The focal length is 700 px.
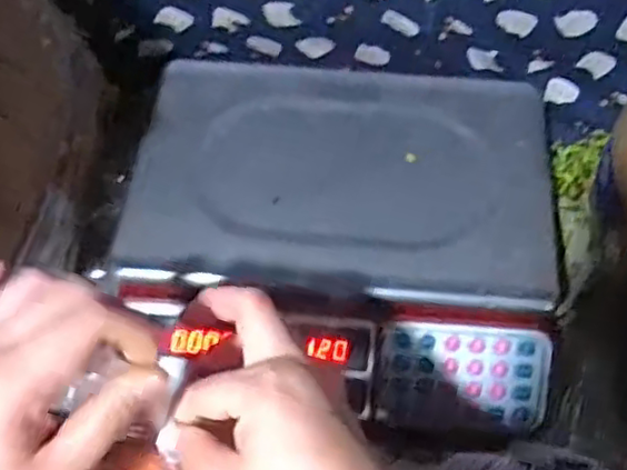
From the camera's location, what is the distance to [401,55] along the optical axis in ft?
2.158

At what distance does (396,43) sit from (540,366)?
31.4 centimetres

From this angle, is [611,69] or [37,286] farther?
[611,69]

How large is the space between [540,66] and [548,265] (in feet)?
0.738

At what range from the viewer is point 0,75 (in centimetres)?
45.5

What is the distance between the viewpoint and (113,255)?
0.545 meters

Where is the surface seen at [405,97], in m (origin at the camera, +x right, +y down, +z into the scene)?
(0.085, -0.127, 0.649)

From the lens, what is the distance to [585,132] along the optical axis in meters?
0.708

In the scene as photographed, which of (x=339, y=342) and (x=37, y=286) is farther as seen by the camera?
(x=339, y=342)

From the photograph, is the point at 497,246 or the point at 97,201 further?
the point at 97,201

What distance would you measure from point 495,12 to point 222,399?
44.9 centimetres

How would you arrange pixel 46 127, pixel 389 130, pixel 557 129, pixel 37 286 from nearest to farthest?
pixel 37 286
pixel 46 127
pixel 389 130
pixel 557 129

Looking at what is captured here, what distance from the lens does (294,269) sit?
542 mm

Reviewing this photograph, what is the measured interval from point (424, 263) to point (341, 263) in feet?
0.207

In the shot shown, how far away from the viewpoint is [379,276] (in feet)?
1.763

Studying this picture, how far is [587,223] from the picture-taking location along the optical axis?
0.679m

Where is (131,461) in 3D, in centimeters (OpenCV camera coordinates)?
(-8.8, 11.1, 34.6)

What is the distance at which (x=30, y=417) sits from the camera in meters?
0.259

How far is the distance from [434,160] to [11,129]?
320 mm

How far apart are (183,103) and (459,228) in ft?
0.835

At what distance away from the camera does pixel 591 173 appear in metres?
0.689

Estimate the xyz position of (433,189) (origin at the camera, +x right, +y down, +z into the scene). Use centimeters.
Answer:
(9.7, -3.7, 56.7)

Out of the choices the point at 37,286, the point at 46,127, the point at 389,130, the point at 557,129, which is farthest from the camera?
the point at 557,129
